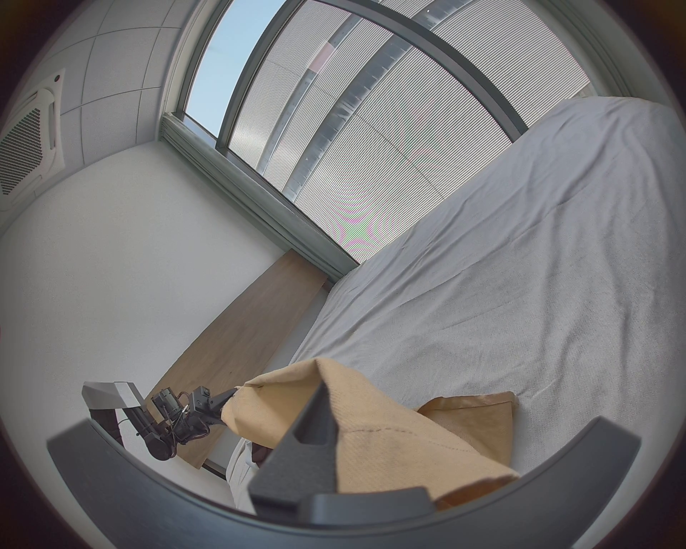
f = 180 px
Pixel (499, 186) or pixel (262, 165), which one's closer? pixel (499, 186)
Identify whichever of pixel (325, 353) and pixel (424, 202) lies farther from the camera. pixel (424, 202)
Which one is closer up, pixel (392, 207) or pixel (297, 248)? pixel (392, 207)
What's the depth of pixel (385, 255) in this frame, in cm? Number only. 102.5
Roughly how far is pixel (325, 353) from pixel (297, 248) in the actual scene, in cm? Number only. 95.8
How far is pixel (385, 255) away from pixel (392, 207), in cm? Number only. 37.3
